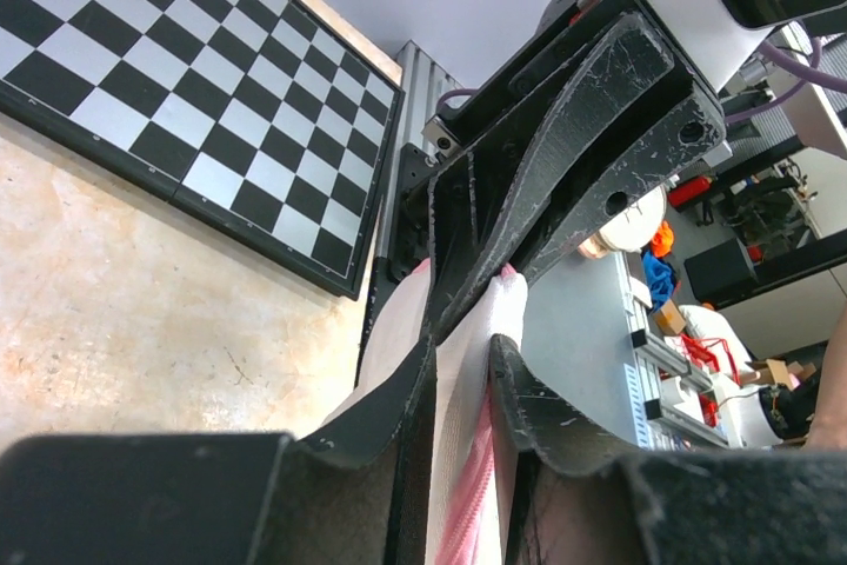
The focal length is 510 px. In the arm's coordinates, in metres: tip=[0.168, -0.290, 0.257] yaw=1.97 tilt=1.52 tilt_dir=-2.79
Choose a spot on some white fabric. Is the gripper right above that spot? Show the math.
White fabric: pixel (477, 377)
Spot straight below the gripper: (180, 499)
Error right in the picture ≈ 0.004 m
Error up in the picture ≈ -0.008 m, after correcting for the viewing angle (in raw pixels, the point is above the landing spot)
Picture right, in the arm's axes = (cos(yaw), sin(yaw)) = (cos(1.97), sin(1.97)) = (-0.389, 0.921)
Picture up, in the arm's axes = (-sin(yaw), cos(yaw)) = (-0.921, -0.389)
Move = error right × picture right + error up × picture up = 0.004 × (-0.389, 0.921) + (-0.008) × (-0.921, -0.389) = (0.006, 0.007) m
New position = tip + move = (0.168, -0.290) + (0.006, 0.007) = (0.174, -0.283) m
Length of the move = √(0.006² + 0.007²) = 0.009 m
Lined up (within 0.02 m)? 0.009 < 0.02, so yes
